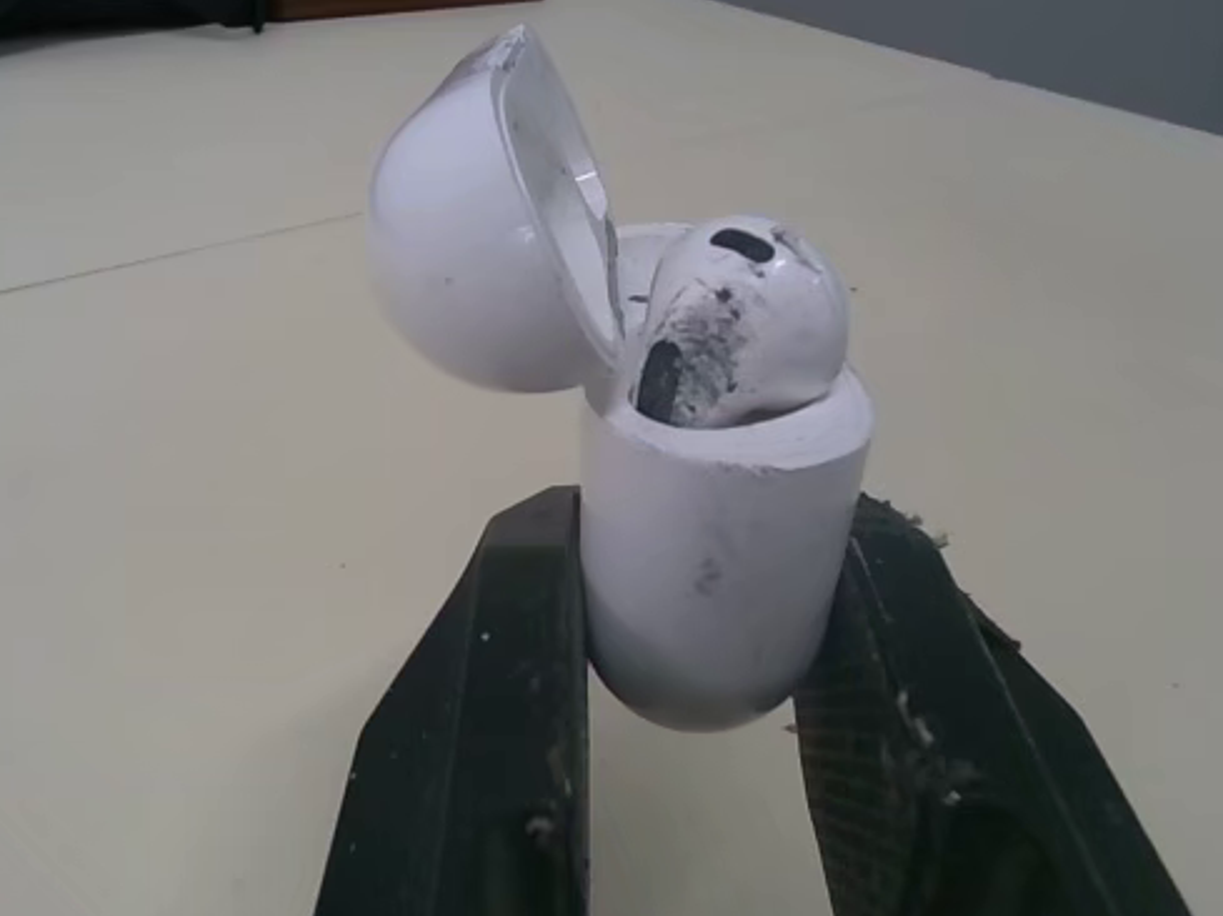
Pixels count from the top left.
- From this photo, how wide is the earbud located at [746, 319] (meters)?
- Roughly 0.014 meters
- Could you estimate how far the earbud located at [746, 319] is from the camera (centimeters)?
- Roughly 6.6 centimeters
